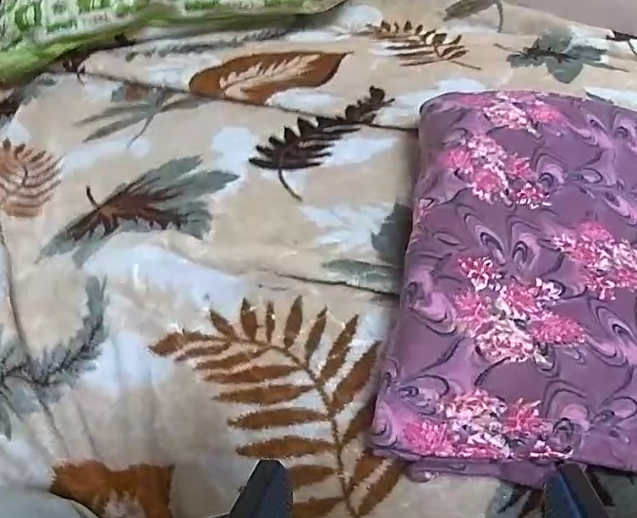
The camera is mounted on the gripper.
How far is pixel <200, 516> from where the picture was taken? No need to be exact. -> It's roughly 9 in from the lens.
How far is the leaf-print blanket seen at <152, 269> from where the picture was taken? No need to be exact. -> It's roughly 13 in from the lens.
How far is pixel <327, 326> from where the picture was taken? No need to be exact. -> It's roughly 11 in from the lens.
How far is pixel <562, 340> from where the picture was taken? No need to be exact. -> It's roughly 9 in from the lens.
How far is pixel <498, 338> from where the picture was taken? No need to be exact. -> It's roughly 10 in from the lens.
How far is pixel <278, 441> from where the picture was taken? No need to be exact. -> It's roughly 10 in from the lens.
